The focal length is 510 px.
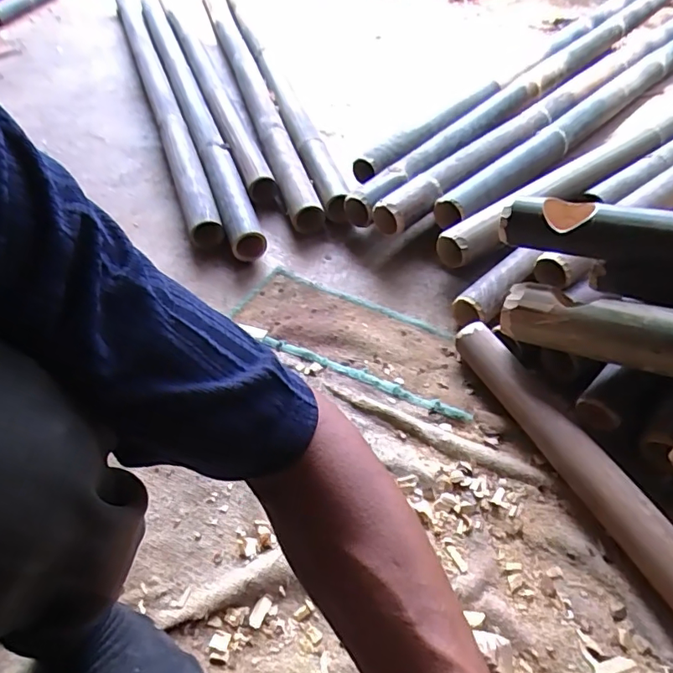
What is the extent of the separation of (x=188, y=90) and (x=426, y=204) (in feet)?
2.53

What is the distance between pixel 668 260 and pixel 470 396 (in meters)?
0.28

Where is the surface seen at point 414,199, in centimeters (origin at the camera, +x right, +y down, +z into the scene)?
(12.3, -21.7, 79.7)

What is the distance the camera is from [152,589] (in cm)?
54.1

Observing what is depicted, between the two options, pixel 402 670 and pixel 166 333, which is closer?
pixel 166 333

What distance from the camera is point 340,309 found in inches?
30.92

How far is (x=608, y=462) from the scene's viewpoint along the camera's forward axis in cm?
54.7

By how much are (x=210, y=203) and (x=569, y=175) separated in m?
0.63

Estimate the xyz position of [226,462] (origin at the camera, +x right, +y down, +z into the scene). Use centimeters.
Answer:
(-6.0, 6.8, 27.8)

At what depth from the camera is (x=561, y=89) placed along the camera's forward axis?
111.8 centimetres

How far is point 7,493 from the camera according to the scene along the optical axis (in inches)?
6.89

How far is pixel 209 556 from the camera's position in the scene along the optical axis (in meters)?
0.56

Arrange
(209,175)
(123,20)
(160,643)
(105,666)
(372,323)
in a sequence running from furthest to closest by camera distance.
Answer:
(123,20), (209,175), (372,323), (160,643), (105,666)

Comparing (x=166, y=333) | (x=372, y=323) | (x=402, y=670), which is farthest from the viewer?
(x=372, y=323)

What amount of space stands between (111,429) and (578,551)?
496 mm

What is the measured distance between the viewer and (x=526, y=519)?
55.8cm

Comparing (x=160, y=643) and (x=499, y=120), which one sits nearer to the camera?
(x=160, y=643)

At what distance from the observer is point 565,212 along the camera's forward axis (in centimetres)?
62.2

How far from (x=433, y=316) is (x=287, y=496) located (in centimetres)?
53.4

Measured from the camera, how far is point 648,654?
47.2 cm

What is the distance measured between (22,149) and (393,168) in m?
0.77

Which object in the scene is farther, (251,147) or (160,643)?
(251,147)

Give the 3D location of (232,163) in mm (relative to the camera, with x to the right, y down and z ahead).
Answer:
(-205, -343, 997)
